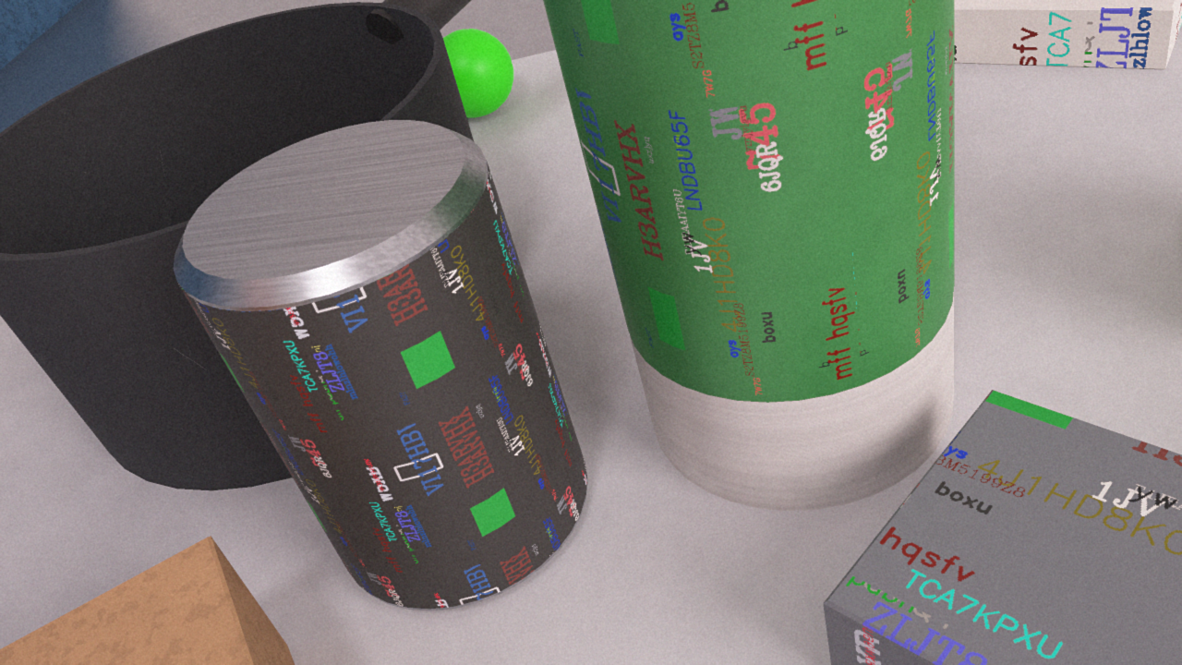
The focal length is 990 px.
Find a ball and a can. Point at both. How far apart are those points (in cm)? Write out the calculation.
Ball: at (479, 70), depth ≈ 47.5 cm
Can: at (392, 356), depth ≈ 21.0 cm
Gap across the image ≈ 13.1 cm
Depth gap = 47.5 − 21.0 = 26.5 cm
Total distance = √(gap across the image² + depth gap²) = √(13.1² + 26.5²) = 29.6 cm
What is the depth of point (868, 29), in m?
0.187
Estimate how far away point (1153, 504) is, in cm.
20.7
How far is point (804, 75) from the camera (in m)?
0.188
